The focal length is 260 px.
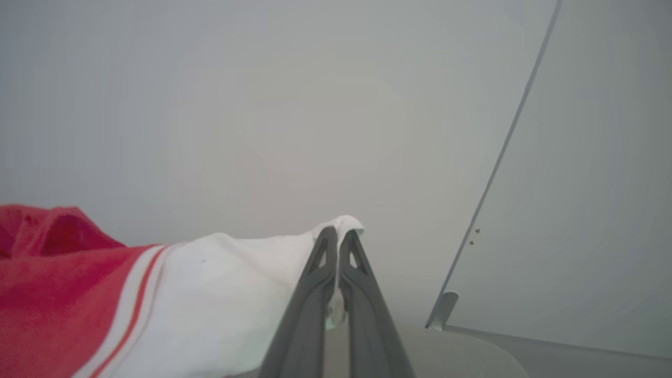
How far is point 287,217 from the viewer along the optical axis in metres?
0.568

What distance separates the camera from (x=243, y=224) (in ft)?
1.900

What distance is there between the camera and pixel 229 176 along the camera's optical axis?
532mm

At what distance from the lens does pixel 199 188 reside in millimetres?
544

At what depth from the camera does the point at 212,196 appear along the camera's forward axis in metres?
0.552

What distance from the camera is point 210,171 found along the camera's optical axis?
1.733 feet

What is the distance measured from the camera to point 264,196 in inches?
21.57

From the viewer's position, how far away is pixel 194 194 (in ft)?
1.806

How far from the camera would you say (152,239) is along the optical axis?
601 mm

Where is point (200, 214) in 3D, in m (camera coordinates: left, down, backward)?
(0.302, 0.059, -0.571)
